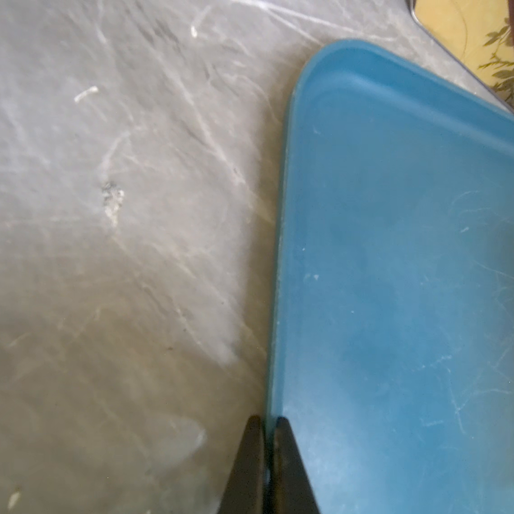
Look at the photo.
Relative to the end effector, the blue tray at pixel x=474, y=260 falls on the right.
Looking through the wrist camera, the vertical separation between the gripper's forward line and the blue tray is 0.024 meters up.
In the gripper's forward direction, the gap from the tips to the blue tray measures 0.066 meters.
